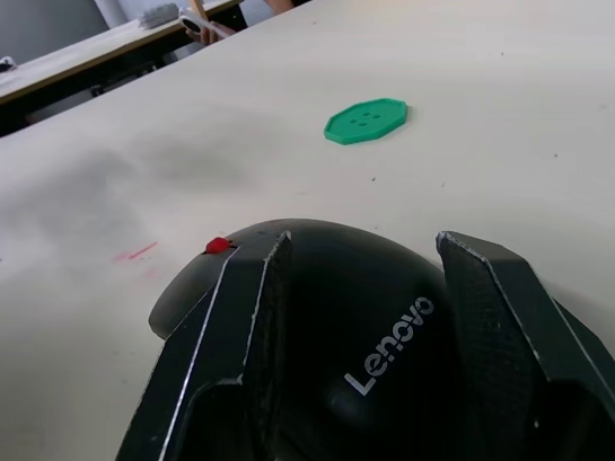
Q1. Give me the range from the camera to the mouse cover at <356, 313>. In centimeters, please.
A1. Roughly 9.4 cm from the viewpoint.

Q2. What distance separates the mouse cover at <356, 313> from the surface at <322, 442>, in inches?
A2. Close to 1.0 in.

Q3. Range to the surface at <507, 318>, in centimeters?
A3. I'd say 6.6 cm.

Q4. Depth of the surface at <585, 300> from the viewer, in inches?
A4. Roughly 4.6 in from the viewpoint.

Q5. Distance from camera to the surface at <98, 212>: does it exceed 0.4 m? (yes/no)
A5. no

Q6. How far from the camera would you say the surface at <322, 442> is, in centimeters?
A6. About 8.8 cm.

